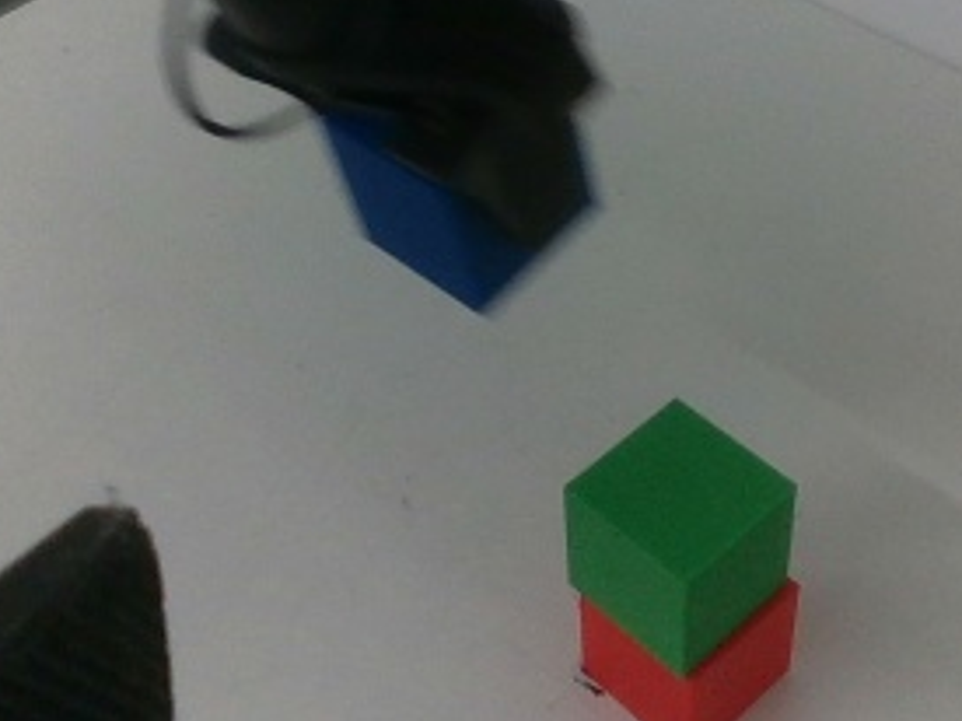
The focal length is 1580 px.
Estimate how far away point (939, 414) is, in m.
0.61
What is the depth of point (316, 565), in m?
0.57
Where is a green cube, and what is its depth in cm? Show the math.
Pixel: (683, 505)
Opposite edges: (605, 457), (756, 608)
Size in the image = √((756 - 605)² + (608 - 457)²) = 214 px
Real size ≈ 6.5 cm
Depth = focal length × real size / size in the image = 1580 × 6.5 / 214 = 48.0 cm
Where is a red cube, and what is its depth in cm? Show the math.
Pixel: (690, 705)
Opposite edges: (599, 684), (787, 667)
Size in the image = √((787 - 599)² + (684 - 667)²) = 189 px
Real size ≈ 6.2 cm
Depth = focal length × real size / size in the image = 1580 × 6.2 / 189 = 51.8 cm
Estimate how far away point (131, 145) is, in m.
0.74
